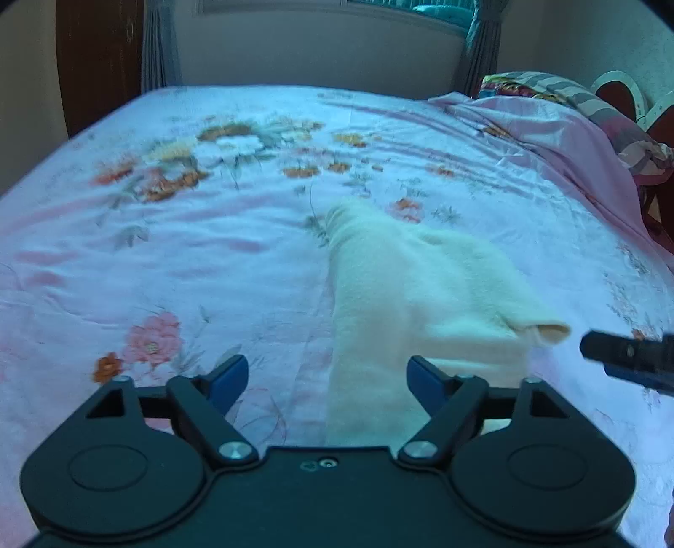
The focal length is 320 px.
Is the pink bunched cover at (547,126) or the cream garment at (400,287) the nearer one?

The cream garment.

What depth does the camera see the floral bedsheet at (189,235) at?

34.1 centimeters.

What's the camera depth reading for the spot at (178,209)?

37.8 centimeters.

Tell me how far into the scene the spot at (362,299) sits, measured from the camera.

24.5 centimeters.

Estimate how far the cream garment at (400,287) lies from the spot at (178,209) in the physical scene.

30.5 centimeters.

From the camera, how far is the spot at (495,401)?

8.5 centimeters.

